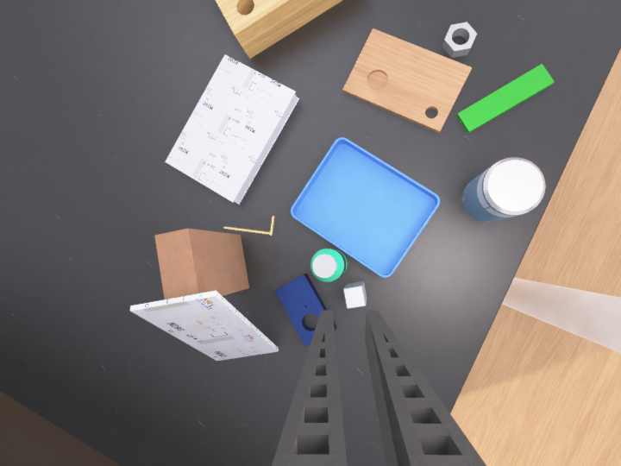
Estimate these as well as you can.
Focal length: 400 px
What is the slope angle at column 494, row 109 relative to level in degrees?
roughly 1°
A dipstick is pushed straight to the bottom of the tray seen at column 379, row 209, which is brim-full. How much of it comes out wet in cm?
roughly 2.4cm
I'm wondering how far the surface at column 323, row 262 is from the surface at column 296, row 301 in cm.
roughly 10.6cm
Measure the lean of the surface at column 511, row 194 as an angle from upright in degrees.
roughly 90°
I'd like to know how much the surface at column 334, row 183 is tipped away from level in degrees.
roughly 0°
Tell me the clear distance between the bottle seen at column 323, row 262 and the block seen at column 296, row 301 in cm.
roughly 1.8cm
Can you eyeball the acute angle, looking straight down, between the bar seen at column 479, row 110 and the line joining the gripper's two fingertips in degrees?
roughly 29°
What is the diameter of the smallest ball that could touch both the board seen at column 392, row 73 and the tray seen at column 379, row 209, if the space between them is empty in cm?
roughly 6.8cm
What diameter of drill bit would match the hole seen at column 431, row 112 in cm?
roughly 1.8cm
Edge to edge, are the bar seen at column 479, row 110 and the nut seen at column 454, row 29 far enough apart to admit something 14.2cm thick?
nope
